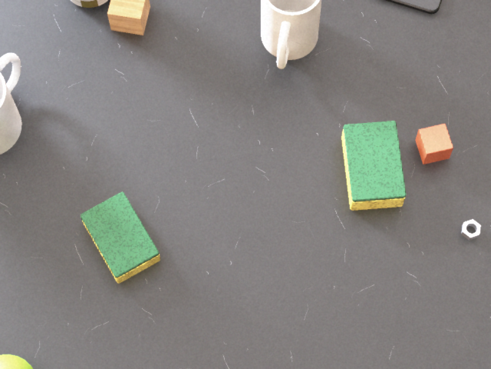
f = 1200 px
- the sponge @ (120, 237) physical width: 0.06 meters
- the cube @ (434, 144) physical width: 0.04 meters
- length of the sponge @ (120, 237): 0.09 meters
